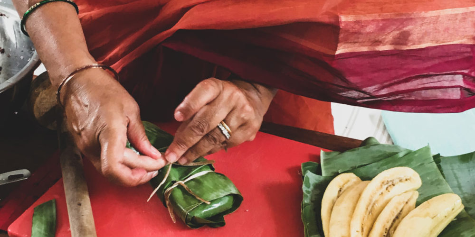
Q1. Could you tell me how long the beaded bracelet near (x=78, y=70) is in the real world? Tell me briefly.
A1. The longest visible dimension of the beaded bracelet near (x=78, y=70) is 0.07 m.

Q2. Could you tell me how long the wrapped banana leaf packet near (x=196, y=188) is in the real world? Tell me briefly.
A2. The longest visible dimension of the wrapped banana leaf packet near (x=196, y=188) is 0.17 m.

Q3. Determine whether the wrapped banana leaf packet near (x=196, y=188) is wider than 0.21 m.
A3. no

